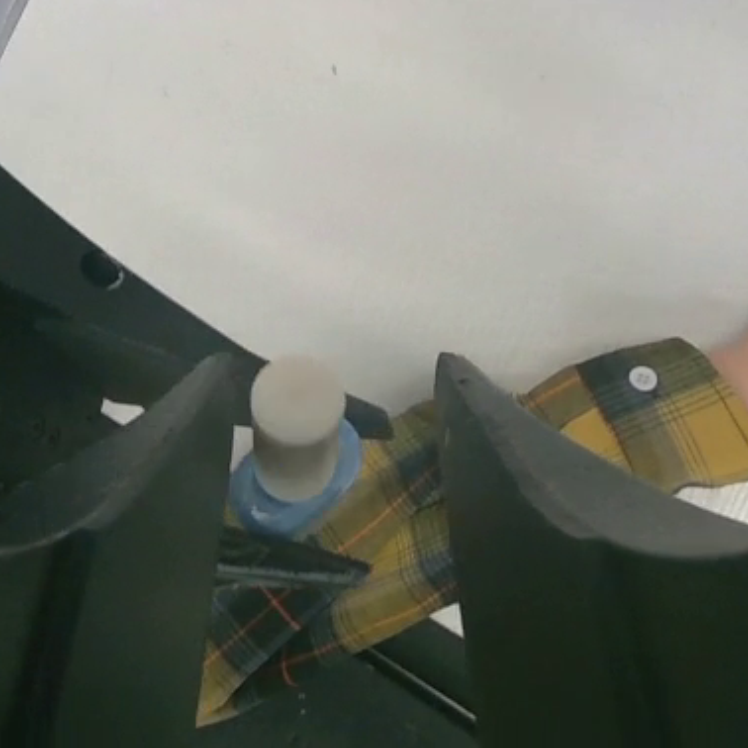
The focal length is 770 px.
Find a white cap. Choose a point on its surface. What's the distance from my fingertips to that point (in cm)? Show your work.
Where the fingertips would meet: pixel (333, 374), depth ≈ 14.9 cm
White cap: pixel (295, 392), depth ≈ 12.8 cm
Forward = object depth − fingertip depth = 12.8 − 14.9 = -2.1 cm
Right of the fingertips ≈ -0.6 cm
Down from the fingertips ≈ 0.1 cm
Total distance = √(forward² + right² + down²) = √((-2.1)² + (-0.6)² + 0.1²) = 2.2 cm
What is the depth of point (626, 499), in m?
0.08
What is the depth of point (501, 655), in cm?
8.8
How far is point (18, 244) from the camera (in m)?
0.14
